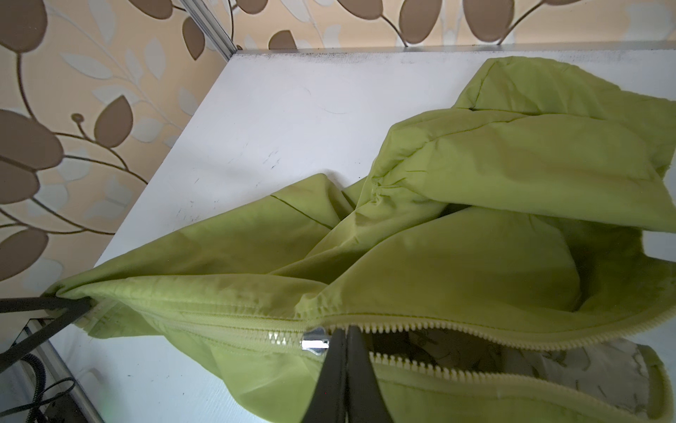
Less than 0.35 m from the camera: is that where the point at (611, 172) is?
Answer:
yes
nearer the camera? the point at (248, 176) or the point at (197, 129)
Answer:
the point at (248, 176)
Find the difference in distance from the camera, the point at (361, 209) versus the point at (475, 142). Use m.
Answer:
0.065 m
